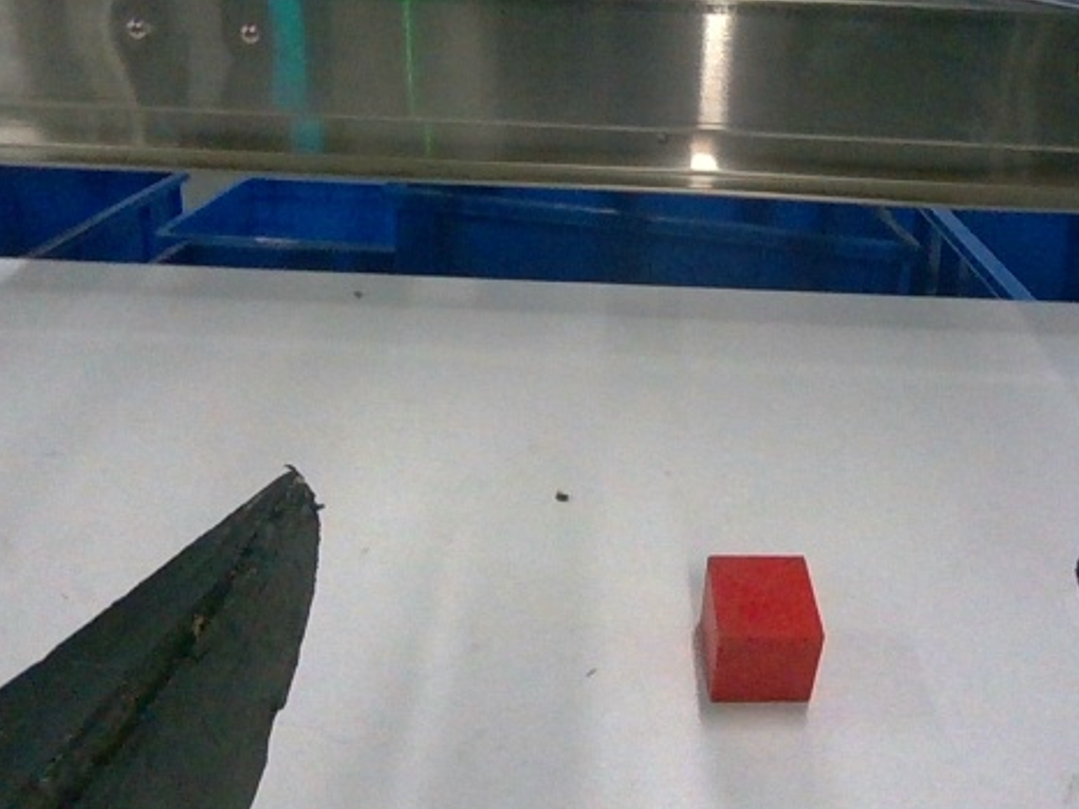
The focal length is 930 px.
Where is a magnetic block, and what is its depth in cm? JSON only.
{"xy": [763, 625], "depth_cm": 30.3}
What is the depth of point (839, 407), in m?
0.466
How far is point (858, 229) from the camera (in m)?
0.857
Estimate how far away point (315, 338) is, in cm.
49.7
